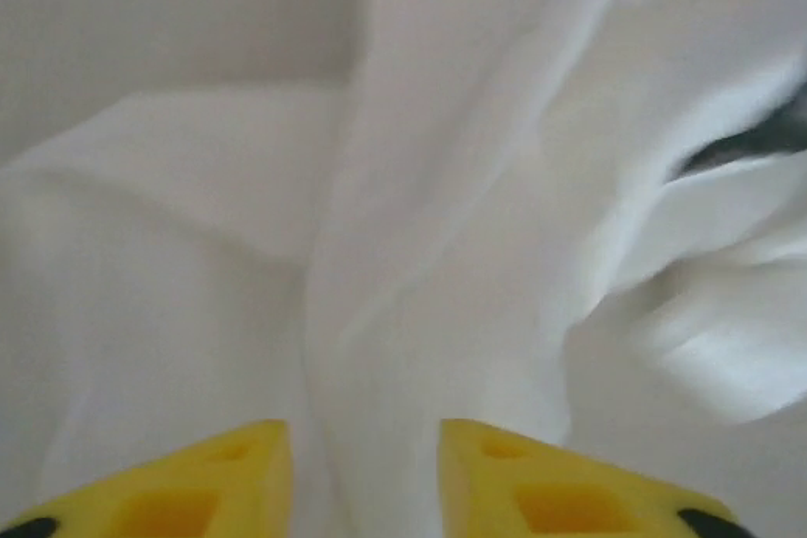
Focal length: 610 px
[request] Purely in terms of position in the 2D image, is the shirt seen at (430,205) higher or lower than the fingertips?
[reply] In the 2D image, the shirt seen at (430,205) appears higher than the fingertips.
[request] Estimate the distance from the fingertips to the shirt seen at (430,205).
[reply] About 16 cm straight-line.
